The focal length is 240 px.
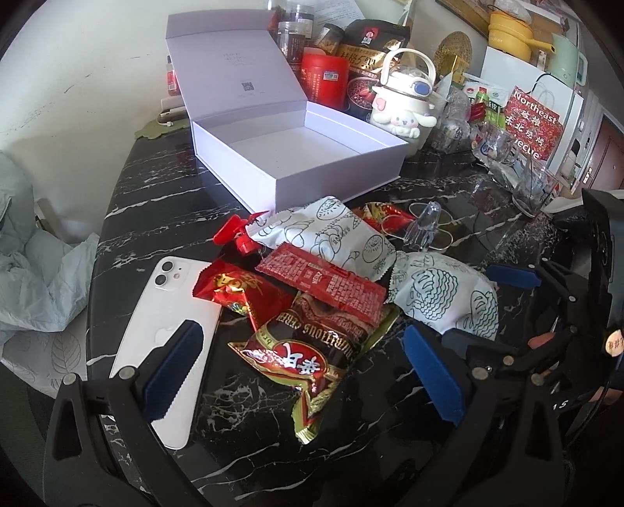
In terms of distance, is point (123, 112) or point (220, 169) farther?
point (123, 112)

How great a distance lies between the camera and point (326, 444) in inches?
4.32

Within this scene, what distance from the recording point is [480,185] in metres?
0.375

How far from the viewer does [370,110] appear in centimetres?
44.2

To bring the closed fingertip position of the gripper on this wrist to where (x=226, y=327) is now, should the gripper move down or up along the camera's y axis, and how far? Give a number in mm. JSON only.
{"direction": "down", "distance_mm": 20}

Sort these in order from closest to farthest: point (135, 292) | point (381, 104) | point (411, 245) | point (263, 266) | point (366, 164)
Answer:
point (263, 266), point (135, 292), point (411, 245), point (366, 164), point (381, 104)

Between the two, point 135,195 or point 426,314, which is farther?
point 135,195

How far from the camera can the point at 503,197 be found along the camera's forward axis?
1.197 ft

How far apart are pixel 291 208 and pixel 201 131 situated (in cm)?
17.9

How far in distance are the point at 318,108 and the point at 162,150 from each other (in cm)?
28.9

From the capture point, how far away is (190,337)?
0.091m

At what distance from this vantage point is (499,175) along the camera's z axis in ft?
1.332

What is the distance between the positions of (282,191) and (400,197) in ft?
0.581

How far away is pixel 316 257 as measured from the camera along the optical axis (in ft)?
0.519

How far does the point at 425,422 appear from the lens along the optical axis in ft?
0.385

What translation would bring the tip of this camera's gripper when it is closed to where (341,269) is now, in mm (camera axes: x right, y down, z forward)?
(24, -22, 24)

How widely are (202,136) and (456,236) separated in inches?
13.85

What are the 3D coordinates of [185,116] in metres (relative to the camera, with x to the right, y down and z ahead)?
(-0.280, -0.316, 0.451)

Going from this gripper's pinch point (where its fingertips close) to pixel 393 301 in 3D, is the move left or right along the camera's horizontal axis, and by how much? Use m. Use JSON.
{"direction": "right", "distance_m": 0.058}

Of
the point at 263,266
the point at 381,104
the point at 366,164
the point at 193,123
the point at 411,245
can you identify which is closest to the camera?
the point at 263,266

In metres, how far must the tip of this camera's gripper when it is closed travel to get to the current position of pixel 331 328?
0.023

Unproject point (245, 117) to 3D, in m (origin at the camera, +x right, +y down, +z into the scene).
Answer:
(-0.095, -0.214, 0.337)

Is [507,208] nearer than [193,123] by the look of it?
No

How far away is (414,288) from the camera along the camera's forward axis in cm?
14.0

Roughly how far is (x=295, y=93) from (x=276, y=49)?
128 mm

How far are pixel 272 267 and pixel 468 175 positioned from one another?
1.553ft

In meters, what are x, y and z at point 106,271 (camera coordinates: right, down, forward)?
(-0.192, 0.021, 0.173)
